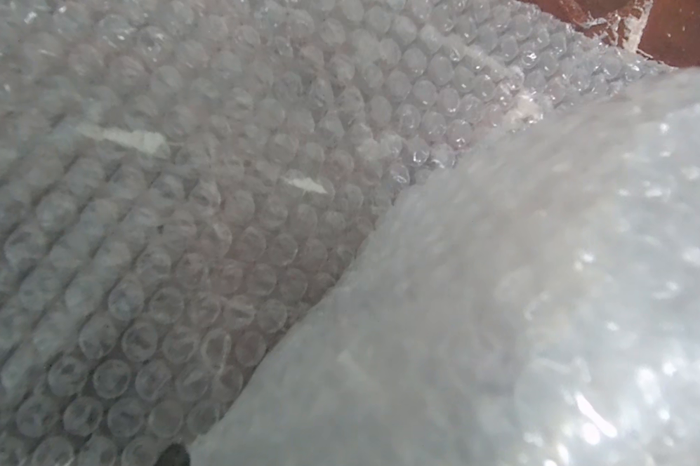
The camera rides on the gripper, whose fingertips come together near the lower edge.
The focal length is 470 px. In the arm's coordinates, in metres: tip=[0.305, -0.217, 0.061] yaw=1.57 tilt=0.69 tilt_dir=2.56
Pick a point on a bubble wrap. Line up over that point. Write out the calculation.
Bubble wrap: at (48, 97)
Spot straight below the gripper: (245, 392)
Offset right in the picture ≈ -0.054 m
Offset up in the picture ≈ 0.076 m
Picture right, in the arm's axes = (cos(yaw), sin(yaw)) = (cos(1.57), sin(1.57)) = (0.001, 1.000)
Picture up, in the arm's axes = (-sin(yaw), cos(yaw)) = (-1.000, 0.001)
Move = offset right × picture right + offset up × picture up = -0.054 × (0.001, 1.000) + 0.076 × (-1.000, 0.001) = (-0.076, -0.054) m
Goal = tip + move = (0.305, -0.217) + (-0.076, -0.054) = (0.229, -0.271) m
Length of the move = √((-0.076)² + (-0.054)²) = 0.093 m
Lined up before the move (within 0.02 m)? 0.093 ≥ 0.02, so no
